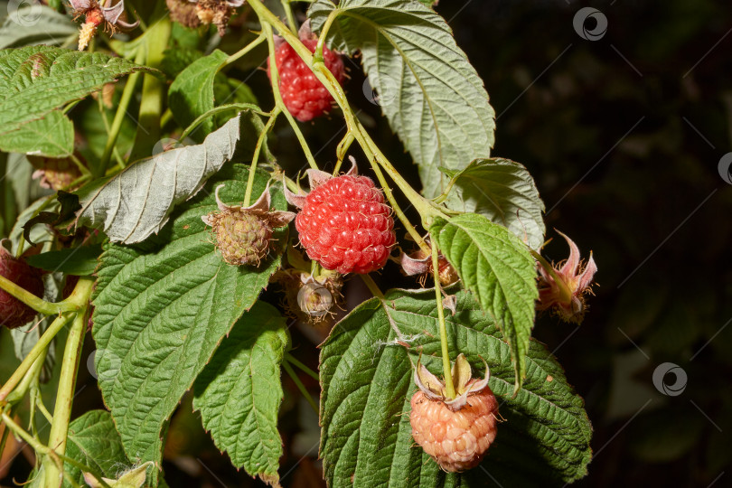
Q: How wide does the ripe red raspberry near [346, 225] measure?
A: approx. 20 millimetres
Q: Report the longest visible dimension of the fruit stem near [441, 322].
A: approx. 32 millimetres
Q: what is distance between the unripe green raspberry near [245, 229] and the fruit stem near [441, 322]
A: approx. 45 millimetres
